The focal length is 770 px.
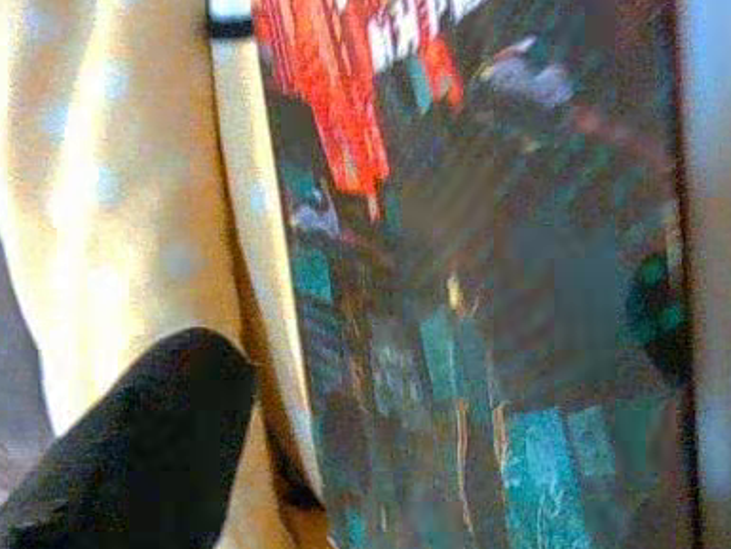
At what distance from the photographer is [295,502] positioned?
229 mm

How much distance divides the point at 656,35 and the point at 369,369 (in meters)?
0.106

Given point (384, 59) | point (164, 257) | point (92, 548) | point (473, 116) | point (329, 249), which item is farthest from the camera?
point (164, 257)

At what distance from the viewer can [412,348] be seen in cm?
12.9

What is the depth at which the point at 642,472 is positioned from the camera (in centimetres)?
7.1

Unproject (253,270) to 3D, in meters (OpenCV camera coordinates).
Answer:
(-0.030, -0.001, 0.214)

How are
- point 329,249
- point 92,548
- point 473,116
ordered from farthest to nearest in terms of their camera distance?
1. point 329,249
2. point 473,116
3. point 92,548

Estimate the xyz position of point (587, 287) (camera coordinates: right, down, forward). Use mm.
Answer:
(21, 1, 72)

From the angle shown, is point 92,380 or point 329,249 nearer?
point 329,249

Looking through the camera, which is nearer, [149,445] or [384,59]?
[149,445]

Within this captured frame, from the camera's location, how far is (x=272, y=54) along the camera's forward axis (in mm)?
171

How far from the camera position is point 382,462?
6.29 inches

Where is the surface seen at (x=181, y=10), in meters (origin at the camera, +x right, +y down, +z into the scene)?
(-0.048, -0.069, 0.208)

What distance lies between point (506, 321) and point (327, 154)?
6.9 centimetres

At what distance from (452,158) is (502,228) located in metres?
0.015

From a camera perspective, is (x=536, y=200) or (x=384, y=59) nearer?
(x=536, y=200)

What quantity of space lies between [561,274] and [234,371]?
0.044 meters

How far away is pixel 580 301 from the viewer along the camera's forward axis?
0.243 feet

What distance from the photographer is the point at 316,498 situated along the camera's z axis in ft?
0.738

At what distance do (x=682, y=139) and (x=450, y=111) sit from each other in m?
0.040

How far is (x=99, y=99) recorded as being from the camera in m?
0.204

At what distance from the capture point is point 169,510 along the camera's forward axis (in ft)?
0.241
